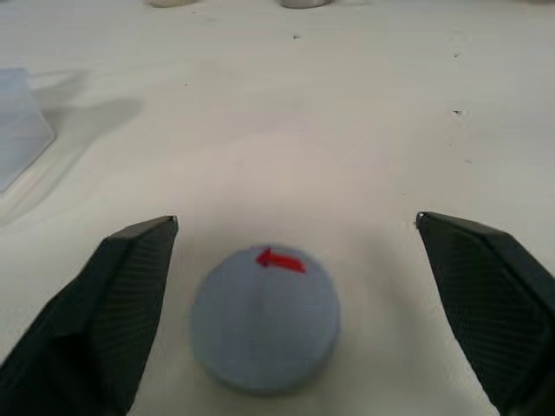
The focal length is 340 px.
Operator: Verify: width of the grey lid > 3 in?
Robot: No.
